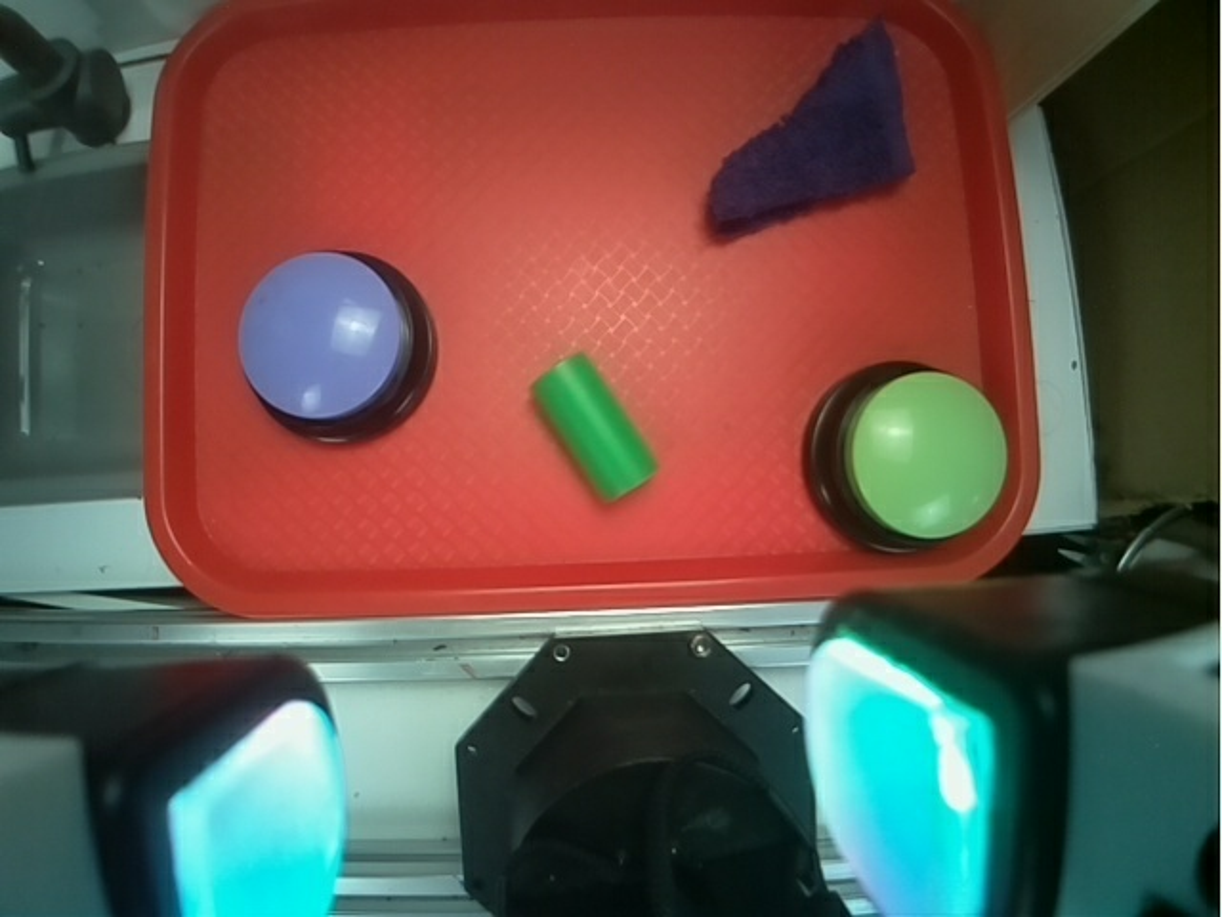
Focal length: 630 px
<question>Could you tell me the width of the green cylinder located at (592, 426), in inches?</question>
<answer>It's about 1.3 in across.</answer>
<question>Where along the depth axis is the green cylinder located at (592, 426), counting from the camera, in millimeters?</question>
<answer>273 mm or so.</answer>
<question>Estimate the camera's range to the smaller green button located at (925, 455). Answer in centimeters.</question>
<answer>Somewhere near 25.6 cm.</answer>
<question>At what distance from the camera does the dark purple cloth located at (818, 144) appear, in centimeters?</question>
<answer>It's roughly 28.0 cm from the lens.</answer>
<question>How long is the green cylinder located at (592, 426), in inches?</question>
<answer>Approximately 2.5 in.</answer>
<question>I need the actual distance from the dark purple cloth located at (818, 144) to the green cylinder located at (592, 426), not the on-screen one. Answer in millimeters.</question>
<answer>That's roughly 166 mm.</answer>
